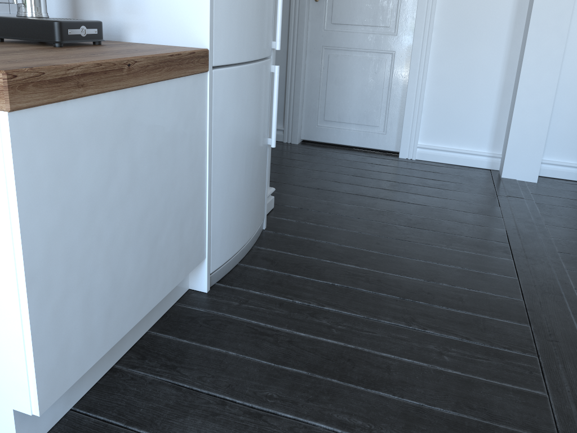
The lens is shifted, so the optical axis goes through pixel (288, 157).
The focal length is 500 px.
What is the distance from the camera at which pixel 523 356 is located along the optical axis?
1.57m

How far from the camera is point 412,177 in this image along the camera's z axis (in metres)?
3.29

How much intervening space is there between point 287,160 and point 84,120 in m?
2.48

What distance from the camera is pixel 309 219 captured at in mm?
2527

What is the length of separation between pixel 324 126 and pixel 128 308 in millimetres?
2773

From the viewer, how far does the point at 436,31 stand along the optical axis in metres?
3.46

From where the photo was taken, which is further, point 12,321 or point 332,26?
point 332,26

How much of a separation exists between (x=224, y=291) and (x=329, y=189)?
126cm

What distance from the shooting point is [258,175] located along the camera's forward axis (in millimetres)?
2128

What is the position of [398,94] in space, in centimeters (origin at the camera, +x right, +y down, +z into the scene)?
(82, -47, 370)

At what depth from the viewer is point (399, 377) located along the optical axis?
144cm

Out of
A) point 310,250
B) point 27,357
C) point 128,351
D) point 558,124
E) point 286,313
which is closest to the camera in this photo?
point 27,357

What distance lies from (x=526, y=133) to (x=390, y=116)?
95cm

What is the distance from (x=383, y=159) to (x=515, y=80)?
104 cm

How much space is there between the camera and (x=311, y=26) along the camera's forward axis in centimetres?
377

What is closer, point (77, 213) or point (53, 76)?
point (53, 76)

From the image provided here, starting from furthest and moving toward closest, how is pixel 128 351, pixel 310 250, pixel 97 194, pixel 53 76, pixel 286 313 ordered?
pixel 310 250, pixel 286 313, pixel 128 351, pixel 97 194, pixel 53 76

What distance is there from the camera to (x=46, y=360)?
1.06 m

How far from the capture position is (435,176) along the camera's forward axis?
334cm

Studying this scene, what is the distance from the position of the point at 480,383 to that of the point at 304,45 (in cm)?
280

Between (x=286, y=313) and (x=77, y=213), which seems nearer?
(x=77, y=213)

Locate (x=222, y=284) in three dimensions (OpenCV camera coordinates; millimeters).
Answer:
(-251, 482, 1884)

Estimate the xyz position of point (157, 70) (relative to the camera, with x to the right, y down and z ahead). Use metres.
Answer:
(-0.35, -0.23, 1.31)
